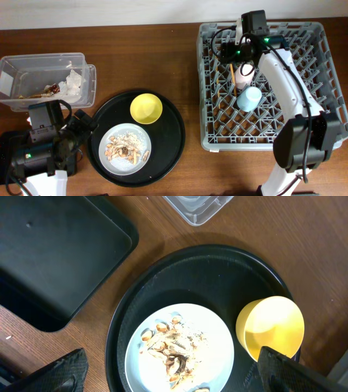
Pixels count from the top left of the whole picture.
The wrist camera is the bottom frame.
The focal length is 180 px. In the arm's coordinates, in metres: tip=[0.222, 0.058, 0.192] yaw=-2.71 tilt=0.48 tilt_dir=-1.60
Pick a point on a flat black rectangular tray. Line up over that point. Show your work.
Flat black rectangular tray: pixel (49, 250)
Spot straight below the gripper: (145, 311)
Error right in the picture: about -0.140 m
Error up in the picture: about 0.091 m
Picture right, in the arm's axes = (cos(yaw), sin(yaw)) = (cos(-2.71), sin(-2.71)) = (-0.908, -0.418)
Picture up, in the arm's axes = (-sin(yaw), cos(yaw)) = (0.418, -0.908)
Move = error right * picture right + error up * picture up = -0.140 * (-0.908, -0.418) + 0.091 * (0.418, -0.908) = (0.165, -0.024) m
Target = tip + move = (0.222, 0.058) + (0.165, -0.024) = (0.387, 0.034) m
Length of the move = sqrt(0.165^2 + (-0.024)^2) = 0.167 m
Lined up before the move (within 0.02 m)? 0.167 >= 0.02, so no
